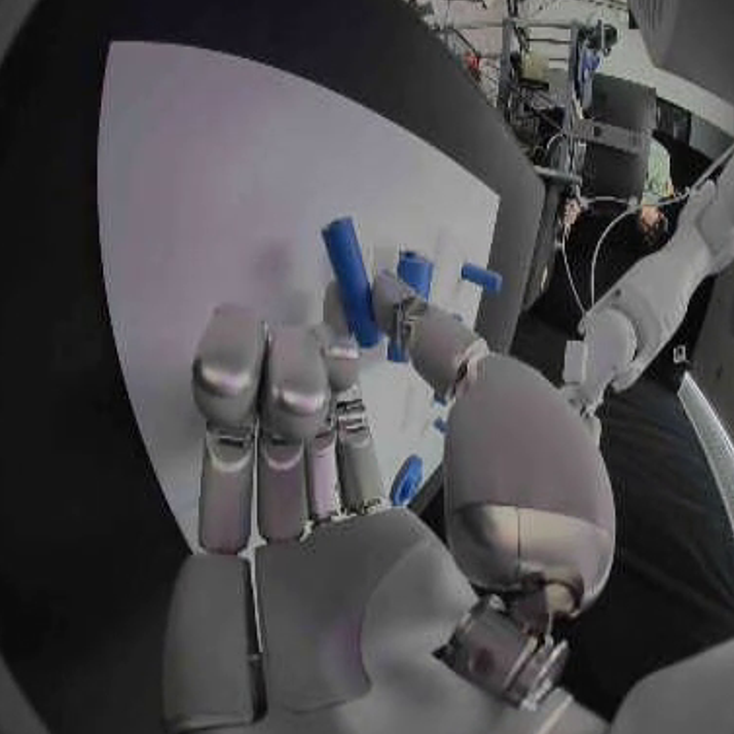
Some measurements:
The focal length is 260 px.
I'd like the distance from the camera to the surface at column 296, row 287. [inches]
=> About 5.3 inches
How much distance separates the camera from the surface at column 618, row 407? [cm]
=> About 133.9 centimeters
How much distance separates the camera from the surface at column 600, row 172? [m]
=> About 0.721 meters
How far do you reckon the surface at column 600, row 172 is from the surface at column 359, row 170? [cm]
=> About 130.1 centimeters
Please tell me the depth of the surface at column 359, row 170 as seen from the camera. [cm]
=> About 13.4 centimeters
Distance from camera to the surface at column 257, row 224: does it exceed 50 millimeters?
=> Yes
